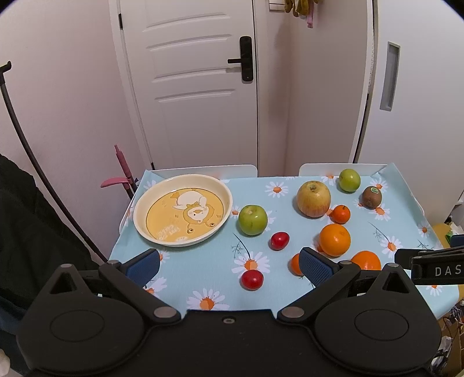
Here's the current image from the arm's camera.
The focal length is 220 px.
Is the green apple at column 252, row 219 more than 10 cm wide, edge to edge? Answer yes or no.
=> No
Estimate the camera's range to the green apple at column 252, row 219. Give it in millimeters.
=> Around 369 mm
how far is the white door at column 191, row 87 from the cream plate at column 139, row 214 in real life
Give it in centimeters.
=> Around 102 cm
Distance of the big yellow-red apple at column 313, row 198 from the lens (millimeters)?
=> Around 389 mm
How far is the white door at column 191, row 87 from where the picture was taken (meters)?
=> Around 1.16 m
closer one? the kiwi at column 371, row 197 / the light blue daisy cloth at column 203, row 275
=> The light blue daisy cloth
